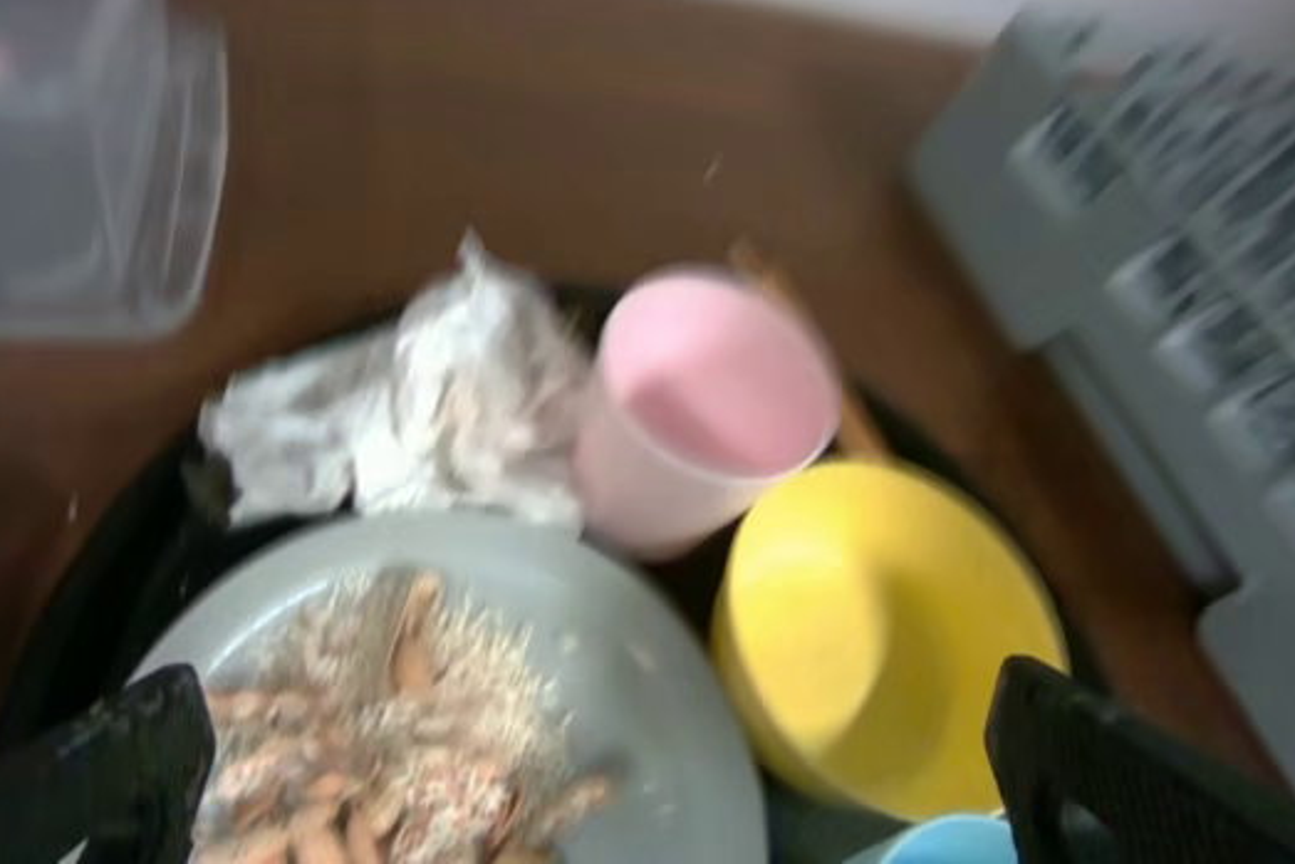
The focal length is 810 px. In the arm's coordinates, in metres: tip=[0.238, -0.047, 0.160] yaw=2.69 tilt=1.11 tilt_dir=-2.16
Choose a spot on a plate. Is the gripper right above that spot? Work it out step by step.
Plate: pixel (617, 654)
Where the gripper would land: below the picture
Offset right in the picture ≈ 0.049 m
Offset up in the picture ≈ 0.067 m
Picture right, in the arm's axes = (cos(yaw), sin(yaw)) = (cos(2.69), sin(2.69)) = (-0.900, 0.436)
Picture up, in the arm's axes = (-sin(yaw), cos(yaw)) = (-0.436, -0.900)
Move = offset right × picture right + offset up × picture up = 0.049 × (-0.900, 0.436) + 0.067 × (-0.436, -0.900) = (-0.073, -0.039) m
New position = tip + move = (0.238, -0.047) + (-0.073, -0.039) = (0.165, -0.086) m
Length of the move = √((-0.073)² + (-0.039)²) = 0.083 m
Lined up (within 0.02 m)? 0.083 ≥ 0.02, so no
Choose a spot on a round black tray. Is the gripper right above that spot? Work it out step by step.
Round black tray: pixel (162, 550)
Where the gripper would land: below the picture
Offset right in the picture ≈ -0.100 m
Offset up in the picture ≈ 0.086 m
Picture right, in the arm's axes = (cos(yaw), sin(yaw)) = (cos(2.69), sin(2.69)) = (-0.900, 0.436)
Picture up, in the arm's axes = (-sin(yaw), cos(yaw)) = (-0.436, -0.900)
Move = offset right × picture right + offset up × picture up = -0.100 × (-0.900, 0.436) + 0.086 × (-0.436, -0.900) = (0.053, -0.121) m
New position = tip + move = (0.238, -0.047) + (0.053, -0.121) = (0.291, -0.168) m
Length of the move = √(0.053² + (-0.121)²) = 0.132 m
Lined up (within 0.02 m)? 0.132 ≥ 0.02, so no
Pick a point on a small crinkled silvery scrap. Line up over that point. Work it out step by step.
Small crinkled silvery scrap: pixel (414, 417)
Where the gripper would land: below the picture
Offset right in the picture ≈ -0.030 m
Offset up in the picture ≈ 0.126 m
Picture right, in the arm's axes = (cos(yaw), sin(yaw)) = (cos(2.69), sin(2.69)) = (-0.900, 0.436)
Picture up, in the arm's axes = (-sin(yaw), cos(yaw)) = (-0.436, -0.900)
Move = offset right × picture right + offset up × picture up = -0.030 × (-0.900, 0.436) + 0.126 × (-0.436, -0.900) = (-0.028, -0.126) m
New position = tip + move = (0.238, -0.047) + (-0.028, -0.126) = (0.210, -0.173) m
Length of the move = √((-0.028)² + (-0.126)²) = 0.129 m
Lined up before the move (within 0.02 m)? 0.129 ≥ 0.02, so no
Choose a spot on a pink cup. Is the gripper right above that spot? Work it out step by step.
Pink cup: pixel (711, 419)
Where the gripper would land: below the picture
Offset right in the picture ≈ 0.078 m
Offset up in the picture ≈ 0.150 m
Picture right, in the arm's axes = (cos(yaw), sin(yaw)) = (cos(2.69), sin(2.69)) = (-0.900, 0.436)
Picture up, in the arm's axes = (-sin(yaw), cos(yaw)) = (-0.436, -0.900)
Move = offset right × picture right + offset up × picture up = 0.078 × (-0.900, 0.436) + 0.150 × (-0.436, -0.900) = (-0.136, -0.101) m
New position = tip + move = (0.238, -0.047) + (-0.136, -0.101) = (0.102, -0.148) m
Length of the move = √((-0.136)² + (-0.101)²) = 0.169 m
Lined up (within 0.02 m)? 0.169 ≥ 0.02, so no
